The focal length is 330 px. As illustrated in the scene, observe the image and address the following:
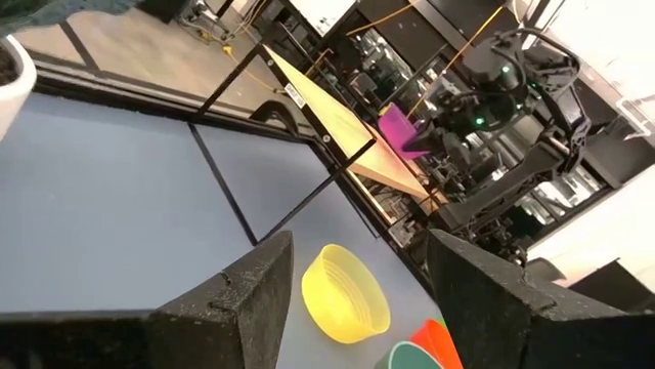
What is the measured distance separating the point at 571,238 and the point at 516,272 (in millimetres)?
4108

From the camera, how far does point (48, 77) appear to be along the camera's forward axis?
0.997 ft

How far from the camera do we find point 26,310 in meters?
0.19

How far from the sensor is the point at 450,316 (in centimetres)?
9.1

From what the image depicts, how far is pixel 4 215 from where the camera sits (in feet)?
0.71

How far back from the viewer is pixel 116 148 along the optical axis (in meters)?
0.34

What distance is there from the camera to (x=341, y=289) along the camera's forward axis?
46.4 cm

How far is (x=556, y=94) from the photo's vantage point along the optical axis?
19.35 inches

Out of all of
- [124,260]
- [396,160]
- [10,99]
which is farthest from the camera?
[396,160]

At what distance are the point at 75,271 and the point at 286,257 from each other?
0.22 meters

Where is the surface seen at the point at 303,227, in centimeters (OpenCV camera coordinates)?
(-4.4, 6.4, 53.7)

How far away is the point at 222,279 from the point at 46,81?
358 millimetres

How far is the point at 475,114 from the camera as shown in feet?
1.74

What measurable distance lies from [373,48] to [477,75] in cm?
386.2

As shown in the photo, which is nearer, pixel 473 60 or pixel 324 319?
pixel 324 319

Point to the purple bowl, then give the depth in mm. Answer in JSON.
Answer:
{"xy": [397, 129], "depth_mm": 648}

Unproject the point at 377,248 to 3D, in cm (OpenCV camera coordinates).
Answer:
(10.4, 13.6, 74.0)

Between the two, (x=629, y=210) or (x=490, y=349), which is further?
(x=629, y=210)
